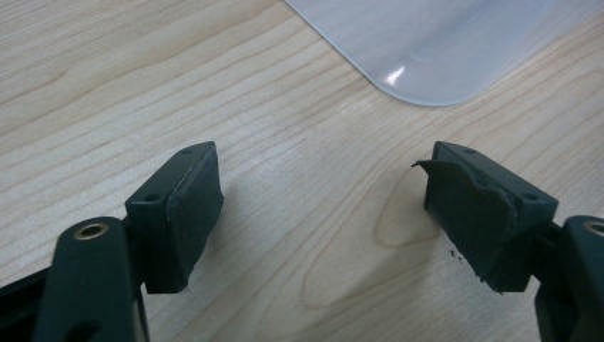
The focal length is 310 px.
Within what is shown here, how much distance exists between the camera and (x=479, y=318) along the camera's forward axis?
93mm

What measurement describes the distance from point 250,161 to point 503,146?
3.80 inches

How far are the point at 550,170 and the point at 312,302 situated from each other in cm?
9.9

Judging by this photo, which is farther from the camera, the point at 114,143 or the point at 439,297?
the point at 114,143

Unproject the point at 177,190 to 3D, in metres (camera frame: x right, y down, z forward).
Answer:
(-0.028, 0.004, 0.069)

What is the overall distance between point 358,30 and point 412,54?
0.088 ft

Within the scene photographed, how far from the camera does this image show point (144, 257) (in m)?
0.067

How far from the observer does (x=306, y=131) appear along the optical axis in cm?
11.9

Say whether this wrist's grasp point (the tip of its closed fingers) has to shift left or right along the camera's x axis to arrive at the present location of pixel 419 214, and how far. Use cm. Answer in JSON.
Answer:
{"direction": "right", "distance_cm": 3.0}

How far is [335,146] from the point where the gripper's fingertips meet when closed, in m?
0.013

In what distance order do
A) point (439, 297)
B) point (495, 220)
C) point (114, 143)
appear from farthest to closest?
point (114, 143) → point (439, 297) → point (495, 220)

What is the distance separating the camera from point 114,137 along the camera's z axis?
11.7cm

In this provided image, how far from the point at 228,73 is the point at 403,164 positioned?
80mm

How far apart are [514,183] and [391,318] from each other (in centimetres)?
5.2

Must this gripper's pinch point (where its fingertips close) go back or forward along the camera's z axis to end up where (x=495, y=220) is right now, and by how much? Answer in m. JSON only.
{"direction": "back", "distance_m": 0.043}

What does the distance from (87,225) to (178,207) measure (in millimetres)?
19

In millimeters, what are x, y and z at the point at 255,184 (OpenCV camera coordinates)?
(-17, 5, 110)

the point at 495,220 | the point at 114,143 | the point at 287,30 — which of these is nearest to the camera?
the point at 495,220

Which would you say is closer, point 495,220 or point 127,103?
point 495,220

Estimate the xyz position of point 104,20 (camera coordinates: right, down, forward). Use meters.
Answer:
(-0.092, -0.070, 0.143)

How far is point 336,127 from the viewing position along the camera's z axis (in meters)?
0.120

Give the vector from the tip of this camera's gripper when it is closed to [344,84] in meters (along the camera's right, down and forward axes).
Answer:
(0.007, -0.038, 0.016)

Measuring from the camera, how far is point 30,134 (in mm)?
117

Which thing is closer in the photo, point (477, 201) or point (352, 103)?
point (477, 201)

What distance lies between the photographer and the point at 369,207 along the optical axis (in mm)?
107

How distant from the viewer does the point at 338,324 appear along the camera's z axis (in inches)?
3.61

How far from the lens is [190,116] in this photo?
121mm
